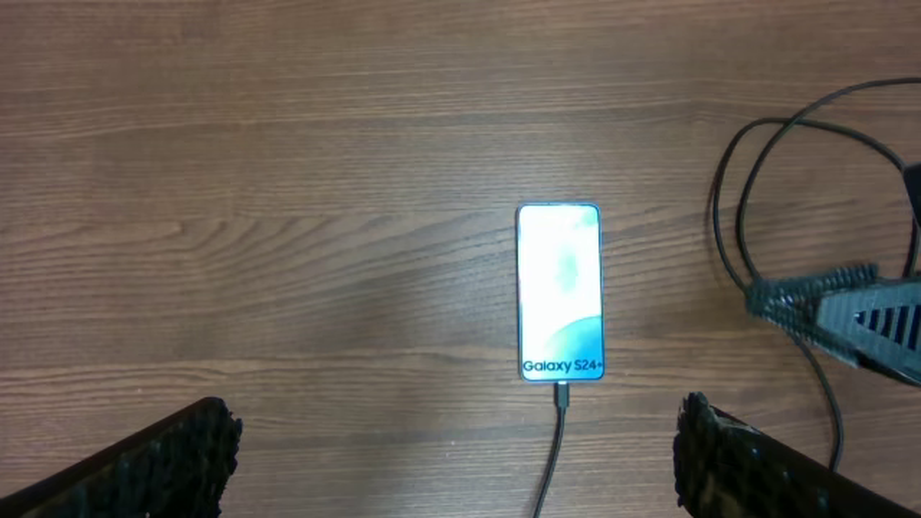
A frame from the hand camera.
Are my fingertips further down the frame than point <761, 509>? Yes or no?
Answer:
no
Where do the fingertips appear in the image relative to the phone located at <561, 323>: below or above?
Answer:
below
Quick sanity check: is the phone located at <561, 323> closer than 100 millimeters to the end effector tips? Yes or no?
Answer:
no
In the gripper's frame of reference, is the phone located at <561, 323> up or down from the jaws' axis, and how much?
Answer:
160 millimeters down
